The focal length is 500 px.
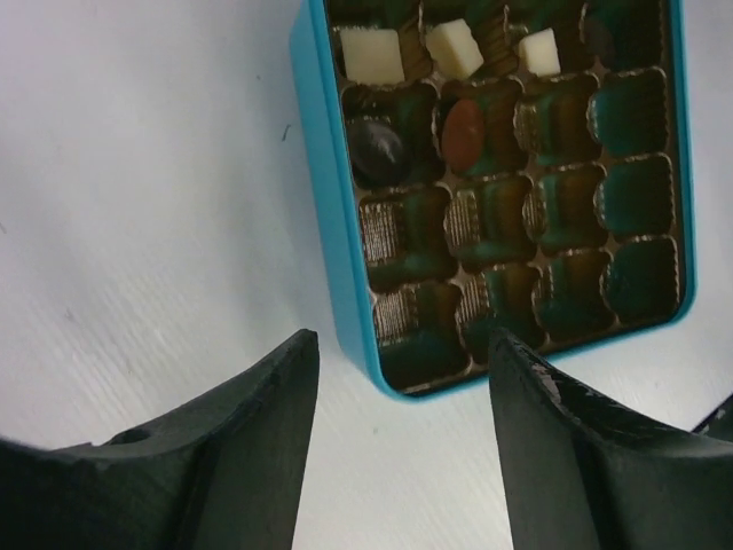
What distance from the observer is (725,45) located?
311 millimetres

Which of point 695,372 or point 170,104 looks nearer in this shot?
point 170,104

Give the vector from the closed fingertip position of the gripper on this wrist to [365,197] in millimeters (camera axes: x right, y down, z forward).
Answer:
(-11, -51, 56)

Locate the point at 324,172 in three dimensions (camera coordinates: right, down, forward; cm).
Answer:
(-1.7, -4.3, 21.1)

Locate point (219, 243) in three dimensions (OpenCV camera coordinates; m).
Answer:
(-0.067, -0.014, 0.234)

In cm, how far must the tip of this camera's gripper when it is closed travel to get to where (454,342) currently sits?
9.0

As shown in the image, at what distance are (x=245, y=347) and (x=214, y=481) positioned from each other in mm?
175

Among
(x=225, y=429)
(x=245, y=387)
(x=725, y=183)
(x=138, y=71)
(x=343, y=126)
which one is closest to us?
(x=225, y=429)

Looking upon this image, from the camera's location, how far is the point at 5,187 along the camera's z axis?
0.209 metres

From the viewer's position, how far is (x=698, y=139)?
31.2 cm

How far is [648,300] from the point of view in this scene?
0.255 m

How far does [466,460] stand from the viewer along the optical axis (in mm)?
284

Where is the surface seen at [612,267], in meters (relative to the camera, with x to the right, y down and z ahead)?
(0.128, -0.004, 0.248)

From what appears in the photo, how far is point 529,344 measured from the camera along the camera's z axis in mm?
231

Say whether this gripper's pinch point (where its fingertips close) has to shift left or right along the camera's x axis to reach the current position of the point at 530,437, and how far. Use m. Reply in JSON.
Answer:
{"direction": "right", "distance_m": 0.021}

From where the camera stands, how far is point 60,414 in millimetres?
223

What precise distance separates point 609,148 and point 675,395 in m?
0.194

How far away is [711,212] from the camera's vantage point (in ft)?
1.057

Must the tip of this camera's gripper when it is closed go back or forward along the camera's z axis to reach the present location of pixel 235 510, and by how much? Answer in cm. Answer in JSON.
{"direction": "back", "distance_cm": 7.0}

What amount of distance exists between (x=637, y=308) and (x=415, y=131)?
0.150 m

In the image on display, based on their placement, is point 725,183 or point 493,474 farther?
point 725,183

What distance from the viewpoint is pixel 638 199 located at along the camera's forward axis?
9.91 inches

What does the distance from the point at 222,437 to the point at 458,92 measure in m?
0.188

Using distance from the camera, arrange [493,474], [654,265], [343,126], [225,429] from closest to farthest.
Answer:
[225,429] < [343,126] < [654,265] < [493,474]

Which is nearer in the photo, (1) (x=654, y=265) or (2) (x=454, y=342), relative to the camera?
(2) (x=454, y=342)

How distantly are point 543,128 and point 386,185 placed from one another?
8.6 cm

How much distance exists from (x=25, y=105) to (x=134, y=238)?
0.212 feet
